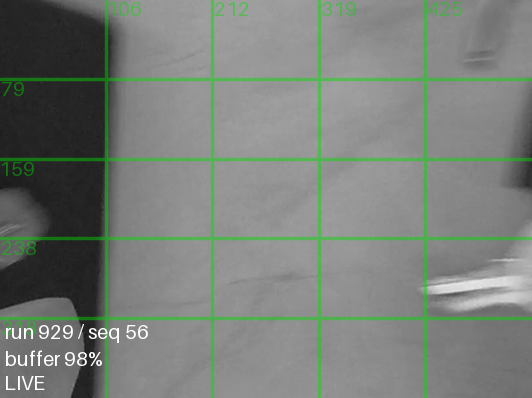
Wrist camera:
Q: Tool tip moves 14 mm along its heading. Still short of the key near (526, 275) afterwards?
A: Yes
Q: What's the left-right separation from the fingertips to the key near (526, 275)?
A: Right: 50 mm
